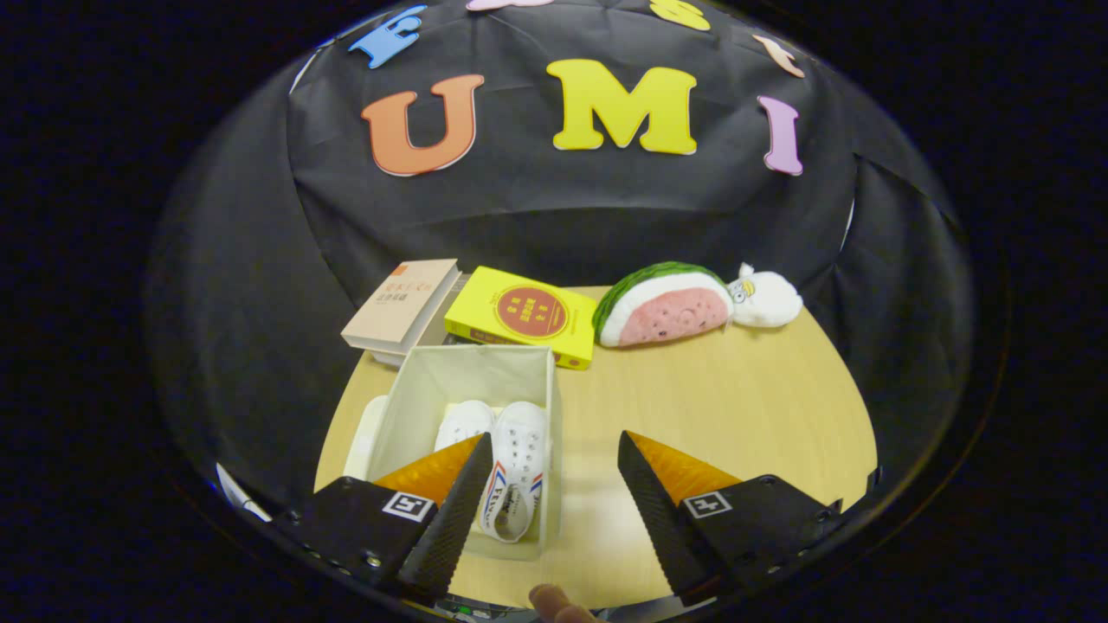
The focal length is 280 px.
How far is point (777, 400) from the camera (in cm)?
38.9
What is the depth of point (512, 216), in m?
0.61
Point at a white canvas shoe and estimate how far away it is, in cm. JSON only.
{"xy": [467, 420], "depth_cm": 35.6}
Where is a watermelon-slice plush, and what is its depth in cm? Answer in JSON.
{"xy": [667, 304], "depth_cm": 47.3}
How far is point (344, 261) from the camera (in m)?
0.63
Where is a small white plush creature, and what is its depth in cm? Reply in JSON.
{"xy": [763, 292], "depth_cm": 48.6}
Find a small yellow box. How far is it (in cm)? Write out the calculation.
Pixel: (509, 310)
Endpoints: (458, 297), (594, 337)
Apparent span = sqrt((594 - 458)^2 + (337 - 297)^2) = 142 px
Real span ≈ 26.7 cm
Depth = focal length * real span / apparent span = 280 * 26.7 / 142 = 52.6 cm
